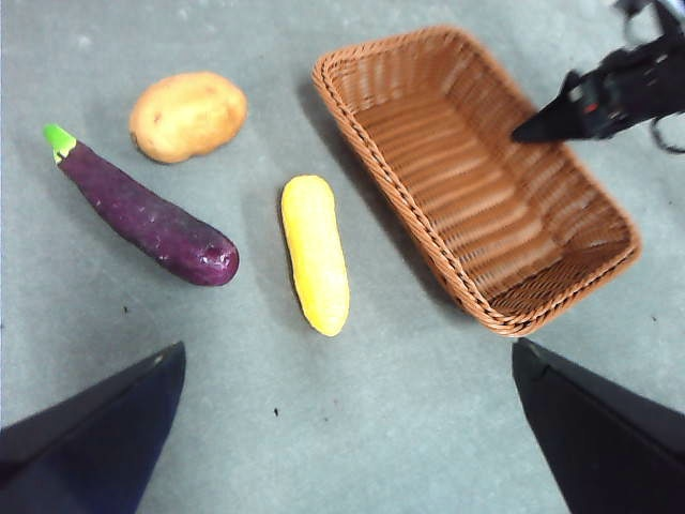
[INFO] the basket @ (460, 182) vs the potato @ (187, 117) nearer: The potato
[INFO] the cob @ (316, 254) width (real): 41mm
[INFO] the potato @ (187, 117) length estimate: 94mm
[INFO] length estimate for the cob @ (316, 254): 132mm
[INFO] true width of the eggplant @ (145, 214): 37mm
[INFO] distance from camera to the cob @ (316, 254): 360mm
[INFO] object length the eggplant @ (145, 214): 154mm
